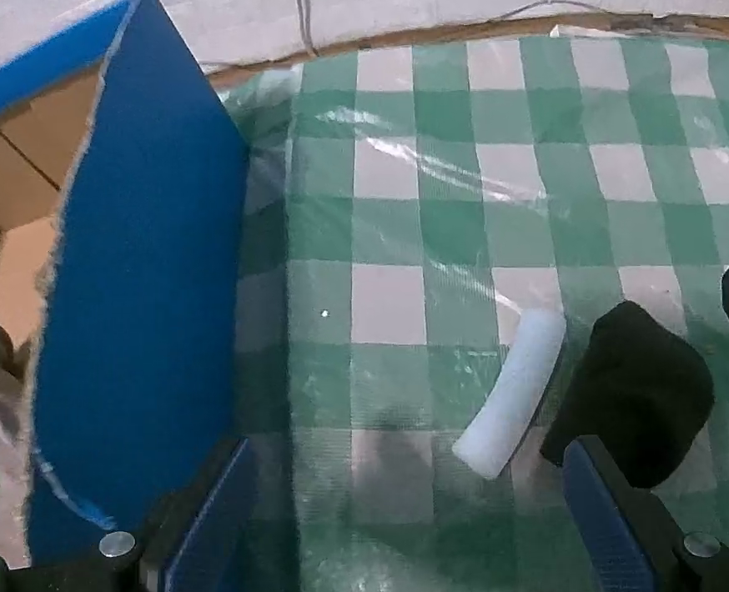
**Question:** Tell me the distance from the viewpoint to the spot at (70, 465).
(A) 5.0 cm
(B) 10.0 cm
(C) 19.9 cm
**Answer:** (B) 10.0 cm

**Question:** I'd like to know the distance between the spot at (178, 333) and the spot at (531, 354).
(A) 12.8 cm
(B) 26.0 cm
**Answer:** (A) 12.8 cm

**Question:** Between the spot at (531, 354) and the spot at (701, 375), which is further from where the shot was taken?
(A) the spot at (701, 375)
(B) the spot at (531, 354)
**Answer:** (B) the spot at (531, 354)

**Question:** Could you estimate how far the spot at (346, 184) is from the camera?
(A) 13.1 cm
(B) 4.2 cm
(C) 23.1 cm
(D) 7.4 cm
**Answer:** (C) 23.1 cm

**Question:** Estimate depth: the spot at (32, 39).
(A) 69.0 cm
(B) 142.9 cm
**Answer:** (A) 69.0 cm

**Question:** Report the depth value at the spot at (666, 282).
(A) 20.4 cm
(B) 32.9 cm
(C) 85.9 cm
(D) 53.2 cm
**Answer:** (A) 20.4 cm

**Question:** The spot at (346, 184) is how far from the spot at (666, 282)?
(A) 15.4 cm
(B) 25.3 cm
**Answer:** (A) 15.4 cm

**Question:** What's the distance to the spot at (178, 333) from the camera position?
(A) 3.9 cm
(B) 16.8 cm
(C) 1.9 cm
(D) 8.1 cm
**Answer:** (B) 16.8 cm

